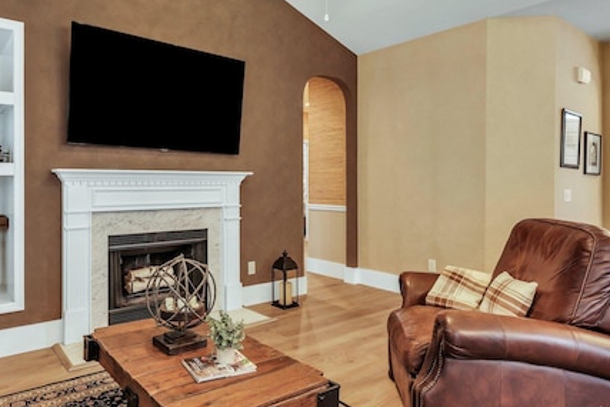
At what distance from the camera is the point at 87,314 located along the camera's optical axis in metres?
3.21

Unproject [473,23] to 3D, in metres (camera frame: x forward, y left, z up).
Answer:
(4.33, -1.54, 1.67)

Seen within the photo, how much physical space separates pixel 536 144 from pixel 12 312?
4.37 meters

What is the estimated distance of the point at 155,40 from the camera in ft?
11.5

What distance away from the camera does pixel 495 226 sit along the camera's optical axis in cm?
434

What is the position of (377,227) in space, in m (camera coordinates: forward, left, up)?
(5.19, -0.78, -0.26)

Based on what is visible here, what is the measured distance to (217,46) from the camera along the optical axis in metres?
4.00

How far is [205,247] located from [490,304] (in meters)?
2.32

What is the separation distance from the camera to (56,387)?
2520mm

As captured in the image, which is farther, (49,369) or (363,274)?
(363,274)

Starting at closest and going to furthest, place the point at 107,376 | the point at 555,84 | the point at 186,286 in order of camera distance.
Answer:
the point at 186,286, the point at 107,376, the point at 555,84

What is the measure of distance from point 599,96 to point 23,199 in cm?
555

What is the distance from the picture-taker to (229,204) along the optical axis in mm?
4018

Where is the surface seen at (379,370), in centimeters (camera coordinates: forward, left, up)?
(299, -45, -104)

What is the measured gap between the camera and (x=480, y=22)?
14.0ft

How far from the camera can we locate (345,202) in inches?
219

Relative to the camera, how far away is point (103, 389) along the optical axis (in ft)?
8.28

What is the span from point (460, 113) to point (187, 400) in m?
3.79

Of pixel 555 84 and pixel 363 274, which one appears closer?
pixel 555 84

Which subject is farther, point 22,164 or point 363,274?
point 363,274

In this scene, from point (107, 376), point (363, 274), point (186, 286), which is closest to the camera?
point (186, 286)

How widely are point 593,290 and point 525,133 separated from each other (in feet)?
7.90

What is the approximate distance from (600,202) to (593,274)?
351cm
